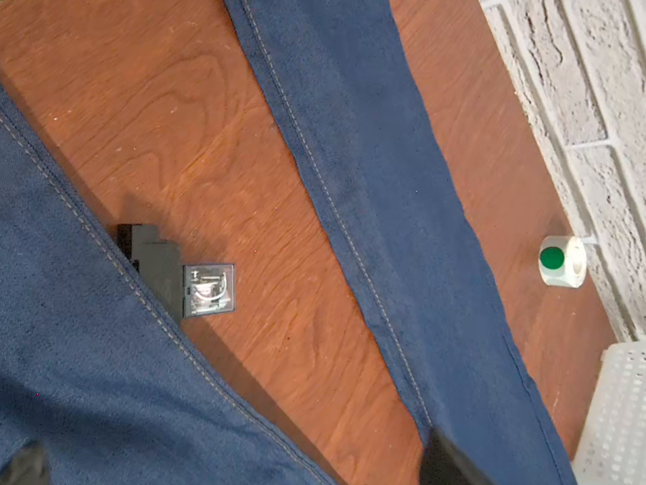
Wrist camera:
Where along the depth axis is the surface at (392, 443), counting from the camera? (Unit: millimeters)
About 409 mm.

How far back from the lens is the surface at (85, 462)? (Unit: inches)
It's roughly 8.7 in from the lens.

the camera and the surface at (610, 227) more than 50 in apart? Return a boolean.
False

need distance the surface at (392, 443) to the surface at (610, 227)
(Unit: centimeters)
It's about 40.1 cm.

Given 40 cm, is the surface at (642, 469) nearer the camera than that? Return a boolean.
False

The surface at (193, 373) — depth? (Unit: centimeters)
It's about 25.1 cm away.

